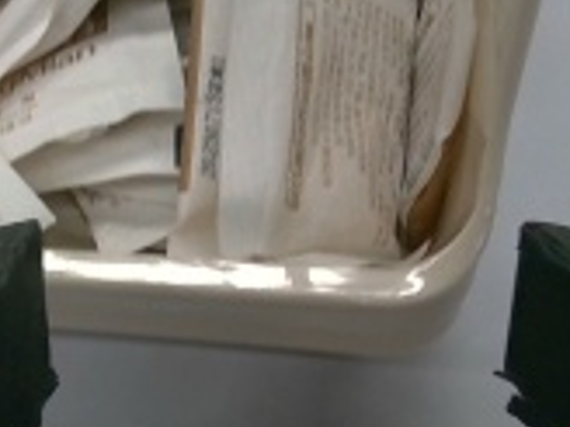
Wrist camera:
Please report the distance between the lens and pixel (394,171). In centimeters, please.

~14.4 cm

Quick one: depth of pixel (411,206)? In centimeters, please.

~13.9 cm

If you stretched a string from pixel (140,43) straight to pixel (477,411), how long would it be? In centimeters, please.

~10.0 cm

How far back is pixel (318,425) relative to pixel (439,161), as seen by the camera? In centimeters, please.

~2.3 cm

For this image, determine the depth of pixel (140,43). In centimeters, please.

~14.9 cm

